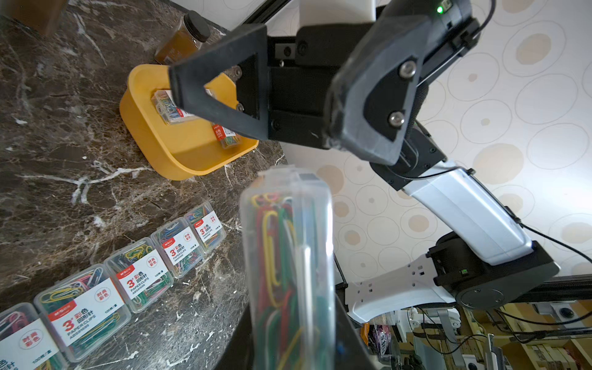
the box at pixel (140, 274) real-world length = 2.8 inches
the box at pixel (140, 274) distance to camera = 9.8 inches
